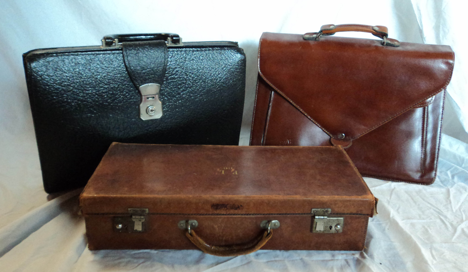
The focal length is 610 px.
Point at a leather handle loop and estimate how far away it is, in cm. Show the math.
Pixel: (354, 27)
Opposite edges: (304, 34), (398, 41)
Apparent span = sqrt((398 - 304)^2 + (41 - 34)^2) = 94 px
True span: about 17.3 cm
Depth = focal length * true span / apparent span = 610 * 17.3 / 94 = 112.3 cm
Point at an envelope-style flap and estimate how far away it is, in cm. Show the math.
Pixel: (352, 78)
Opposite edges: (259, 73), (448, 82)
Apparent span = sqrt((448 - 259)^2 + (82 - 73)^2) = 189 px
True span: about 34.2 cm
Depth = focal length * true span / apparent span = 610 * 34.2 / 189 = 110.4 cm
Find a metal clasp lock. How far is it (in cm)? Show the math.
Pixel: (150, 102)
Opposite edges: (150, 83), (150, 118)
Apparent span = 118 - 83 = 35 px
True span: about 6.2 cm
Depth = focal length * true span / apparent span = 610 * 6.2 / 35 = 108.1 cm
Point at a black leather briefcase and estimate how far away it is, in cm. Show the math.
Pixel: (129, 98)
Opposite edges: (34, 117), (244, 76)
Apparent span = sqrt((244 - 34)^2 + (117 - 76)^2) = 214 px
True span: about 36.7 cm
Depth = focal length * true span / apparent span = 610 * 36.7 / 214 = 104.6 cm
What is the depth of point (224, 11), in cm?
122.3
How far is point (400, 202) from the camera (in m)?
1.08
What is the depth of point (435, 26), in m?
1.22
